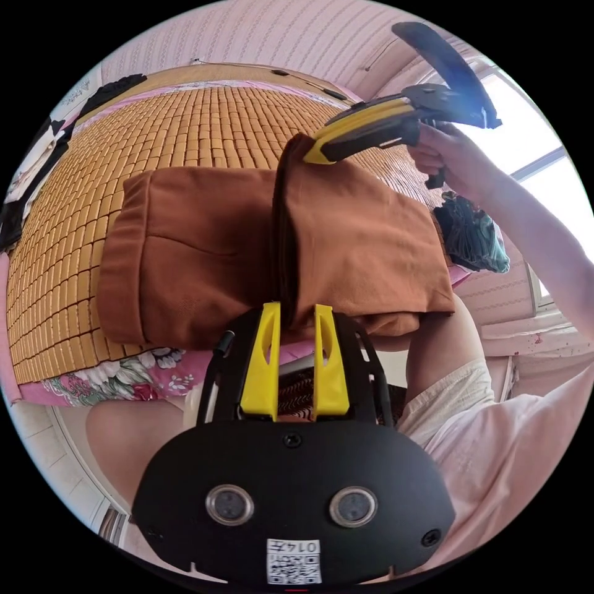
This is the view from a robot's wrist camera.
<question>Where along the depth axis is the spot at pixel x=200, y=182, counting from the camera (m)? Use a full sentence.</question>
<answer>Looking through the camera, the spot at pixel x=200, y=182 is about 0.145m away.</answer>
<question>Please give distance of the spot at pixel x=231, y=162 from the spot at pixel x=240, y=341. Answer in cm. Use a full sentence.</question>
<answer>As the crow flies, the spot at pixel x=231, y=162 to the spot at pixel x=240, y=341 is 31.0cm.</answer>
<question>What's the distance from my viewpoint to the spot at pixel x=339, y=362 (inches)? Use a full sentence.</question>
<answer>In this image, the depth of the spot at pixel x=339, y=362 is roughly 3.1in.</answer>
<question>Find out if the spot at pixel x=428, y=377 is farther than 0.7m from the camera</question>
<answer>No.</answer>
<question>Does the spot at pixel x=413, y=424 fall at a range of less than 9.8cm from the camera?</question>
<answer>No.</answer>
